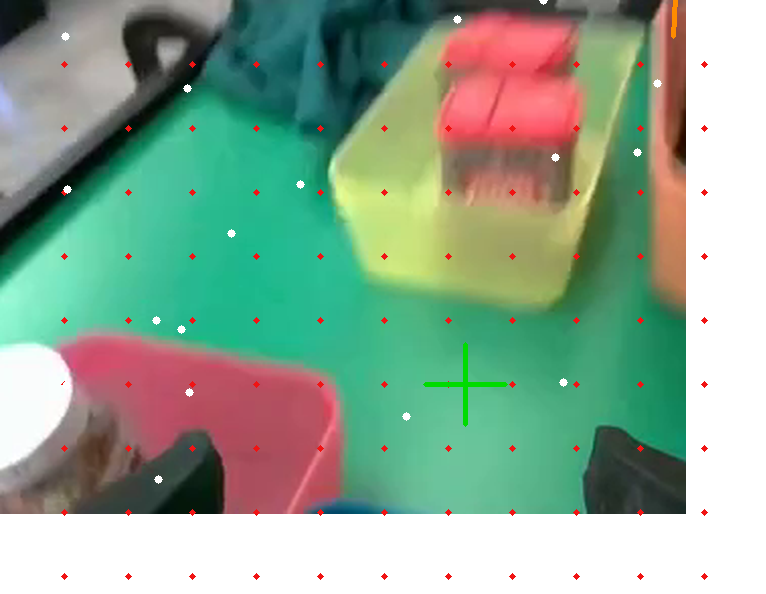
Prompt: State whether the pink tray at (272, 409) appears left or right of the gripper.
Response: left

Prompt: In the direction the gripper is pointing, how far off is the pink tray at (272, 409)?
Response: 0.133 m

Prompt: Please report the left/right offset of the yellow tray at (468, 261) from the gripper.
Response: right 0.051 m

